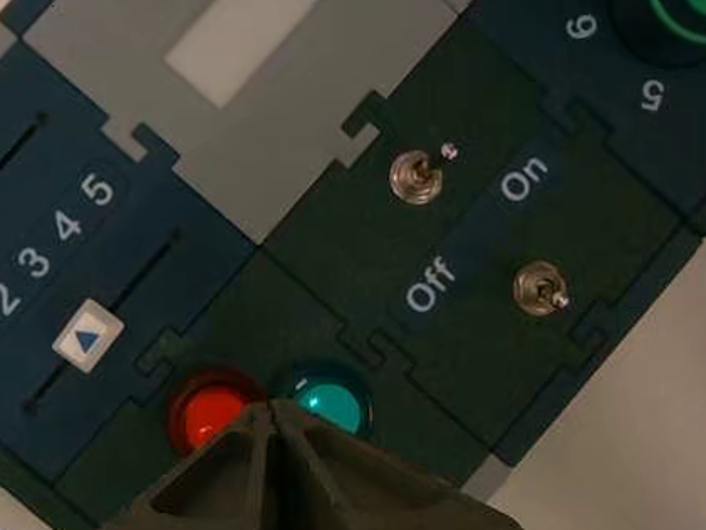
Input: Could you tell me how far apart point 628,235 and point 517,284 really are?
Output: 41 mm
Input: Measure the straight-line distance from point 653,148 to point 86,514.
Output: 218 mm
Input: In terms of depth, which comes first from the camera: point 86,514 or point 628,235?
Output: point 86,514
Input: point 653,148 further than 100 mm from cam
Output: yes
